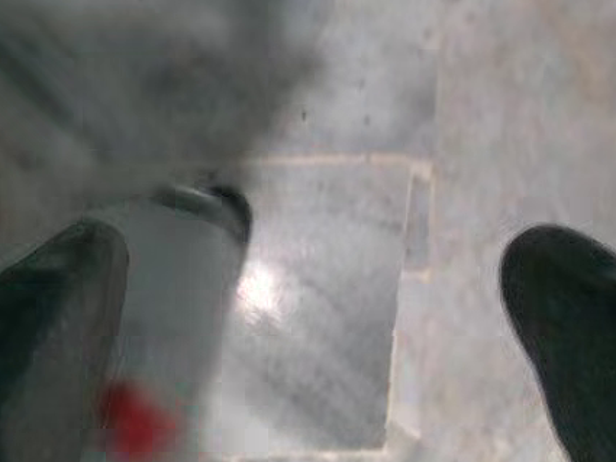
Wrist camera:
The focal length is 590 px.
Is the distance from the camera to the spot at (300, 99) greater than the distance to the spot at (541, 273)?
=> Yes.
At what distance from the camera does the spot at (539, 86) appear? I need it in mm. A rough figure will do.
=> 640 mm.
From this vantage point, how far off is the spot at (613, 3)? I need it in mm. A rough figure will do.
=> 645 mm.
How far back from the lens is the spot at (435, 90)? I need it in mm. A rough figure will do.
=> 624 mm.
